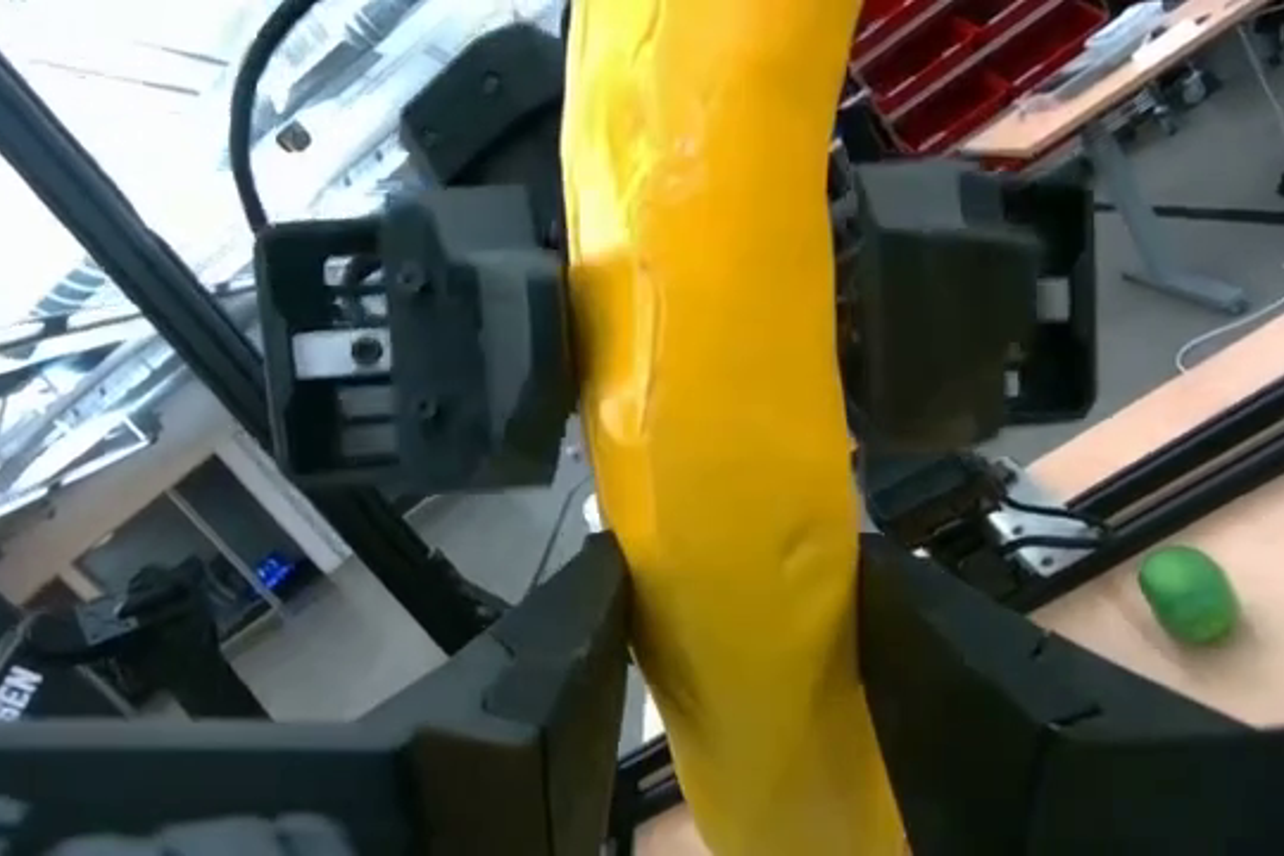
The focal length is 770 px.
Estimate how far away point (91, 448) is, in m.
4.588
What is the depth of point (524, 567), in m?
4.271
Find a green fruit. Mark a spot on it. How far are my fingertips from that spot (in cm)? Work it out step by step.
Where the fingertips would meet: at (733, 563), depth ≈ 10.9 cm
Green fruit: at (1187, 586), depth ≈ 45.3 cm
Ahead = object depth − fingertip depth = 45.3 − 10.9 = 34.4 cm
Right of the fingertips ≈ 30.4 cm
Down from the fingertips ≈ 7.3 cm
Straight-line distance = √(ahead² + right² + down²) = √(34.4² + 30.4² + 7.3²) = 46.5 cm
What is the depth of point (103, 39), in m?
3.059
